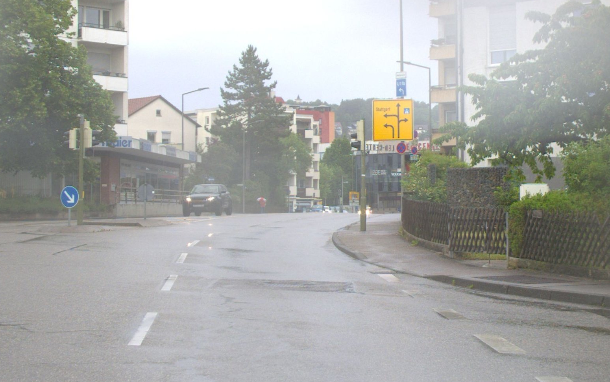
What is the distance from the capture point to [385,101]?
4875 cm

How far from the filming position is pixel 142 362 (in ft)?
35.9

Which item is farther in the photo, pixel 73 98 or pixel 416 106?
pixel 73 98

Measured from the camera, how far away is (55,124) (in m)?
61.6

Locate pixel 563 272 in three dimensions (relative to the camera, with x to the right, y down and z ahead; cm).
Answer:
(398, 124, 2069)

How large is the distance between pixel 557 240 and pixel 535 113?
7.01m

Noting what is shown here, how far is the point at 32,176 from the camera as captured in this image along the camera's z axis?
71750mm

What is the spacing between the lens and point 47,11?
60.0 meters

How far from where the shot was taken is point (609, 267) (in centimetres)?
1977

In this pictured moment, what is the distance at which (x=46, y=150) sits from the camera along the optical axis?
207ft

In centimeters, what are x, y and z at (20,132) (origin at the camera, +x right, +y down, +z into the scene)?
(-1318, -269, 6267)

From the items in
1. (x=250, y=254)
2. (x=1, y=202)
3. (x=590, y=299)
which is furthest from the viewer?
(x=1, y=202)

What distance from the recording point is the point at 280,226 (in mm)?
48708

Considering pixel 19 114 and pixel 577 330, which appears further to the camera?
pixel 19 114

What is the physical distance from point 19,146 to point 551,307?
161 ft

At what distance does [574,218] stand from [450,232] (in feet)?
19.7

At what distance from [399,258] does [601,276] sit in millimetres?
5971

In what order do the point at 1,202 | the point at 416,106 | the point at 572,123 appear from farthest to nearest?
the point at 1,202
the point at 416,106
the point at 572,123

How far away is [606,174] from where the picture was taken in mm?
21942

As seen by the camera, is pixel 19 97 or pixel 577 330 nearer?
pixel 577 330

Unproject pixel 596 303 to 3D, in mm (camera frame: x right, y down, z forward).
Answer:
(3738, 1429, 17221)

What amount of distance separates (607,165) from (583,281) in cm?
310

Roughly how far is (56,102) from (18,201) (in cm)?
468
